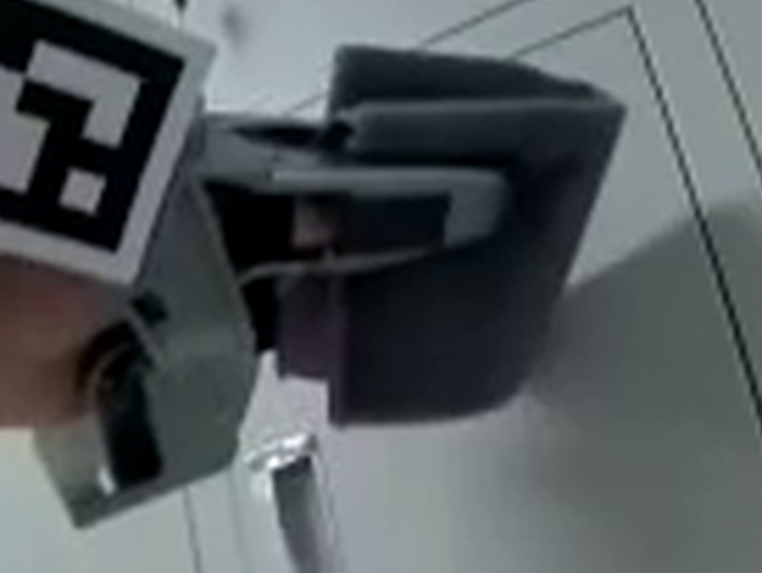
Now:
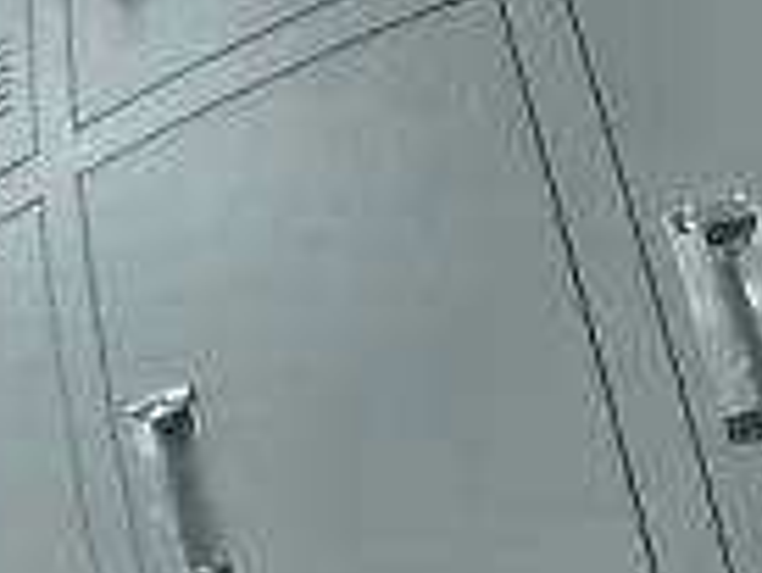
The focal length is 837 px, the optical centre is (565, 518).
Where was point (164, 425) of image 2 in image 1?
[282, 475]
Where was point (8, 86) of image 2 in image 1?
hidden
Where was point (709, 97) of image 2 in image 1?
out of view
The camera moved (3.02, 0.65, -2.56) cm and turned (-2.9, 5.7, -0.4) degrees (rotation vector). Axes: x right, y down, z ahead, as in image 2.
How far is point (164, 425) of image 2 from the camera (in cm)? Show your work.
Match in image 1: (282, 475)
Lens distortion: too large to triangulate
Depth by eye ≈ 41.1 cm
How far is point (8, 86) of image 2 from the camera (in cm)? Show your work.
Match in image 1: hidden, so can't triangulate
Depth by eye ≈ 44.0 cm
